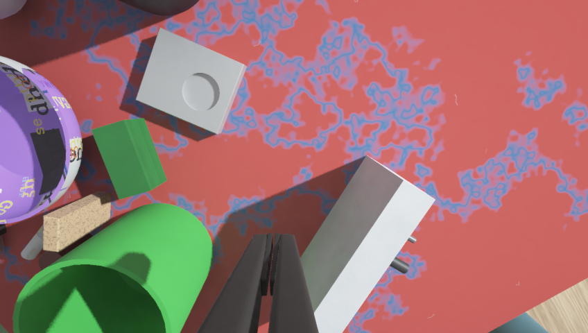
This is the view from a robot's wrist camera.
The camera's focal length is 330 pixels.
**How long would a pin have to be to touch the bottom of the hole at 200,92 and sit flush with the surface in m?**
0.004

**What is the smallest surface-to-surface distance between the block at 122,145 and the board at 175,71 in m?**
0.013

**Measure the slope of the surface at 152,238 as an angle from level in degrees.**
90

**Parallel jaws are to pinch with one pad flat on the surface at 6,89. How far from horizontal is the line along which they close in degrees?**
56

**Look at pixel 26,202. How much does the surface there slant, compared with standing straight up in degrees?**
36

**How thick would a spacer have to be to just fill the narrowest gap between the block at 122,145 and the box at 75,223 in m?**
0.023

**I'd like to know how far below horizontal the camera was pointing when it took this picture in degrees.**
79

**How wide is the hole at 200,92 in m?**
0.027

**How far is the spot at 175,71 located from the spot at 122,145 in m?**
0.063

